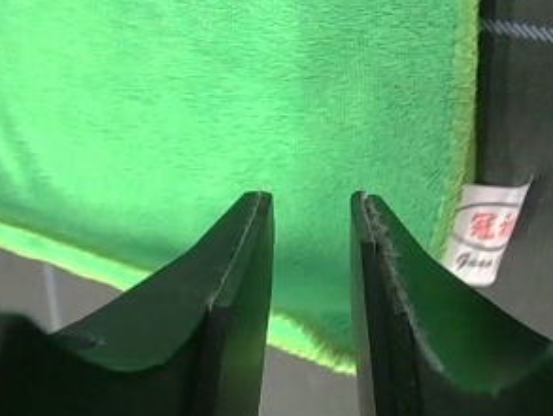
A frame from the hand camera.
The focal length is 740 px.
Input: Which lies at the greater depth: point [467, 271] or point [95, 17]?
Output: point [95, 17]
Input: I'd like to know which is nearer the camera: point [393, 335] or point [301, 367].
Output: point [393, 335]
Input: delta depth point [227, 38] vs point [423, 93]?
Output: approx. 0.036 meters
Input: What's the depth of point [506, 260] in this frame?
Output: approx. 0.185 meters
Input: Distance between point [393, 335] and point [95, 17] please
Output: approx. 0.188 meters
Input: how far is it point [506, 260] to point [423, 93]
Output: approx. 0.048 meters
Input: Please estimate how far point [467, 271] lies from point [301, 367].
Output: approx. 0.081 meters
